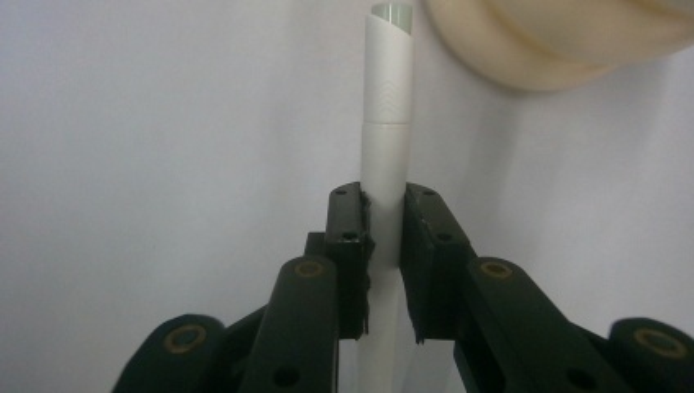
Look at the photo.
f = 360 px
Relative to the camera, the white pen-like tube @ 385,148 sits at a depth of 8 centimetres.
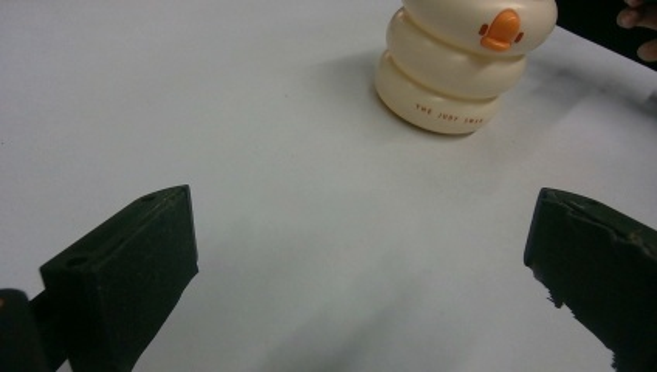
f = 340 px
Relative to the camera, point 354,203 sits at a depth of 20 centimetres.
